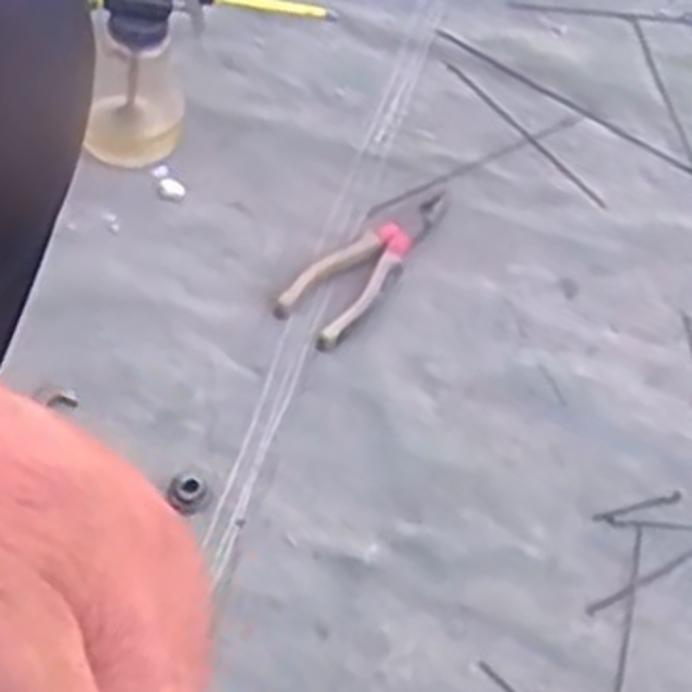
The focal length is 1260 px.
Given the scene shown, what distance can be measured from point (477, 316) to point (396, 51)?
26.1 cm

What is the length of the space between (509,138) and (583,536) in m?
0.326

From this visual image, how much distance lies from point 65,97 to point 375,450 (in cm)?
43.3

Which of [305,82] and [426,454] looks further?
[305,82]

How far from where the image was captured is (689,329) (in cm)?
87.2

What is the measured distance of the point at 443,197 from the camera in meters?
0.940

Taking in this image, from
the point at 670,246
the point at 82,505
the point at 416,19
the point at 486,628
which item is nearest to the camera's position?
the point at 82,505

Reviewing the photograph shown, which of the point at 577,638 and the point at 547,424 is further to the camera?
the point at 547,424

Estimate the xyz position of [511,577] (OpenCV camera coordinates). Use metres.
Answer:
(0.095, 0.132, 0.759)

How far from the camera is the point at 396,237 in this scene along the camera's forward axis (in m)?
0.886

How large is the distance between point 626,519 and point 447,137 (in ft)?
1.072

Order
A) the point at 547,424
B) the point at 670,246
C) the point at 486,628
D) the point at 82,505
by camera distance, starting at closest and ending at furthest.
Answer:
the point at 82,505 → the point at 486,628 → the point at 547,424 → the point at 670,246

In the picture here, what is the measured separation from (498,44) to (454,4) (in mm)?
59

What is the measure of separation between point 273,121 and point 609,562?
39.7cm

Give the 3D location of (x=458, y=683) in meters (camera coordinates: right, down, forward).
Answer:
(0.061, 0.183, 0.724)

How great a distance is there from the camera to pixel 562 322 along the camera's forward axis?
867 millimetres

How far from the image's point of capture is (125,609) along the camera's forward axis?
161mm

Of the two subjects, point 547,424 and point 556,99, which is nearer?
point 547,424

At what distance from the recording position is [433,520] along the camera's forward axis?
775 millimetres

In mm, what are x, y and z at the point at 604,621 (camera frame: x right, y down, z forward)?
(146, 155, 754)

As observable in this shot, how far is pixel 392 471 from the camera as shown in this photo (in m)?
0.789

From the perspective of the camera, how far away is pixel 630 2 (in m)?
1.065

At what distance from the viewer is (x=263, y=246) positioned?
0.877 m
